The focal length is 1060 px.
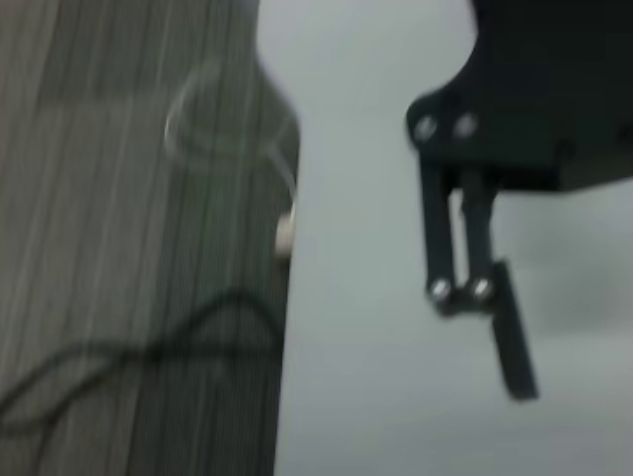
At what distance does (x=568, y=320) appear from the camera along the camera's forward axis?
350 millimetres

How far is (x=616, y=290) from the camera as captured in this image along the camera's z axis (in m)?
0.35

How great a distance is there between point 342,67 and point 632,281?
0.16 meters

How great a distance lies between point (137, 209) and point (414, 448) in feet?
3.95

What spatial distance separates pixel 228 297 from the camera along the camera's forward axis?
136.8 cm

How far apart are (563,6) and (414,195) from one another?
0.533 feet

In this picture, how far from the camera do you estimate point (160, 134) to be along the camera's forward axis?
5.192 ft

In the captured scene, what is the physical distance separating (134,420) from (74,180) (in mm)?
428

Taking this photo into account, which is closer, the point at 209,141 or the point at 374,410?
the point at 374,410

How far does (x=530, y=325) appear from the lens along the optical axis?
35.4 centimetres

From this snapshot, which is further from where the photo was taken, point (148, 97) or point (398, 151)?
point (148, 97)

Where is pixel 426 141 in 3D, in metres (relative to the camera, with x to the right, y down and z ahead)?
(0.025, -0.022, 0.242)

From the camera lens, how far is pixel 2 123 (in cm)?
171.9

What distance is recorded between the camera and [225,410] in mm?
1283

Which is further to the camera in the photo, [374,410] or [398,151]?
[398,151]

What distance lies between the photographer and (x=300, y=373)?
14.70 inches

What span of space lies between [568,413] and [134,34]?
4.922 feet

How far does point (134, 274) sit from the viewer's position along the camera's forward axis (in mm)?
1446

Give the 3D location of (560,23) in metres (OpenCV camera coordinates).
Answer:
(0.055, -0.049, 0.240)

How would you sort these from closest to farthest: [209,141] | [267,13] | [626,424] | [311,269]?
[626,424] → [311,269] → [267,13] → [209,141]

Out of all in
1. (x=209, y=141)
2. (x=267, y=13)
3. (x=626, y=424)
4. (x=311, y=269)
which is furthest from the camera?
(x=209, y=141)

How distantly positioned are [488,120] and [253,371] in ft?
3.55

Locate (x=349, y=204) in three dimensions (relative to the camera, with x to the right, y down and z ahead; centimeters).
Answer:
(1.3, -1.3, 40.7)
